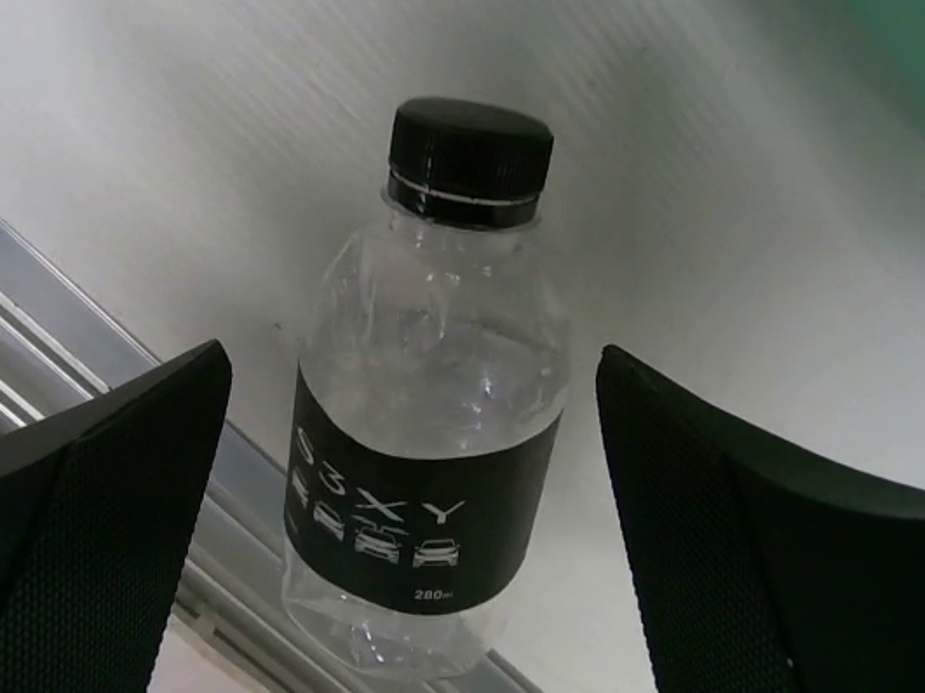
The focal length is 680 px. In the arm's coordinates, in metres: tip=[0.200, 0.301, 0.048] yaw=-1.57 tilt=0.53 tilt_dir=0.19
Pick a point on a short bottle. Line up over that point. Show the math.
Short bottle: at (436, 349)
Where the gripper would land: (410, 361)
Offset right in the picture ≈ 0.007 m
Offset up in the picture ≈ 0.008 m
Picture right, in the arm's axes = (cos(yaw), sin(yaw)) = (cos(-1.57), sin(-1.57)) = (0.001, -1.000)
Picture up, in the arm's axes = (-sin(yaw), cos(yaw)) = (1.000, 0.001)
Move = offset right × picture right + offset up × picture up = 0.007 × (0.001, -1.000) + 0.008 × (1.000, 0.001) = (0.008, -0.007) m
Target = tip + move = (0.200, 0.301) + (0.008, -0.007) = (0.208, 0.294) m
Length of the move = √(0.008² + (-0.007)²) = 0.011 m
Lined up before moving (within 0.02 m)? 0.011 < 0.02, so yes
